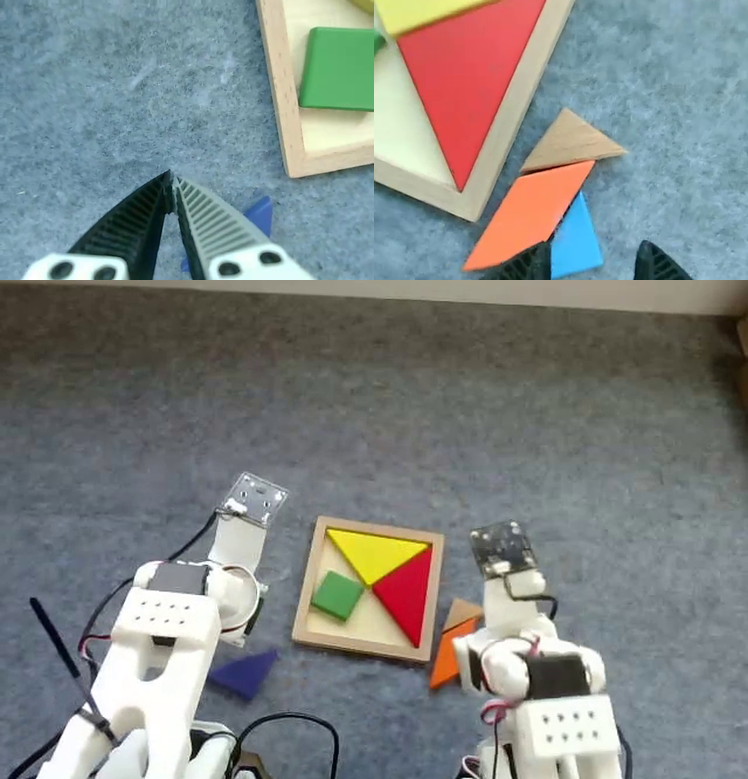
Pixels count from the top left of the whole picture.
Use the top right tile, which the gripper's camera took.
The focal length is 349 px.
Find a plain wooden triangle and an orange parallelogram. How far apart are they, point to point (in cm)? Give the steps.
Plain wooden triangle: pixel (568, 142), depth ≈ 14.8 cm
Orange parallelogram: pixel (526, 213), depth ≈ 14.8 cm
Difference in the image plane ≈ 3.5 cm
Depth difference = 14.8 - 14.8 = 0.0 cm
Distance = √(difference in the image plane² + depth difference²) = √(3.5² + 0.0²) = 3.5 cm
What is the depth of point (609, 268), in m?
0.161
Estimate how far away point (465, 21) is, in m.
0.145
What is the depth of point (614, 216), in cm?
15.9
